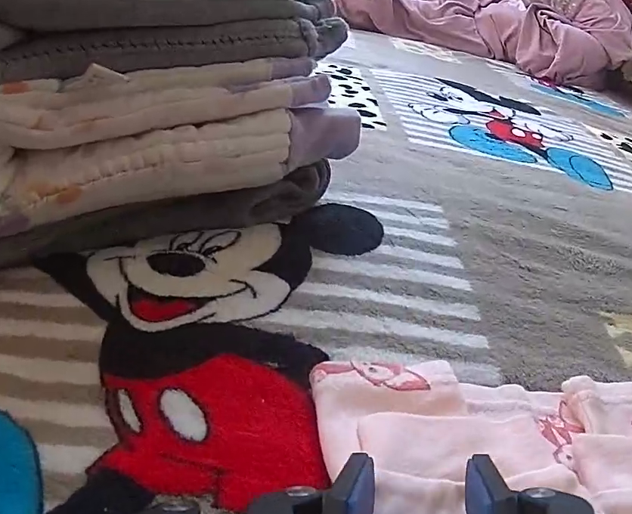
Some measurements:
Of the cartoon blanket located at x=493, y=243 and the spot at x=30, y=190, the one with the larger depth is the cartoon blanket located at x=493, y=243.
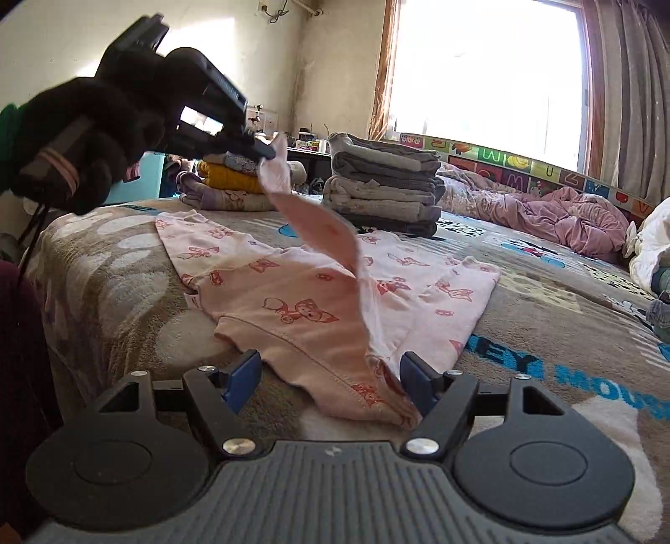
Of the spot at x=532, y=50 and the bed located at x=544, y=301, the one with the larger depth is the spot at x=532, y=50.
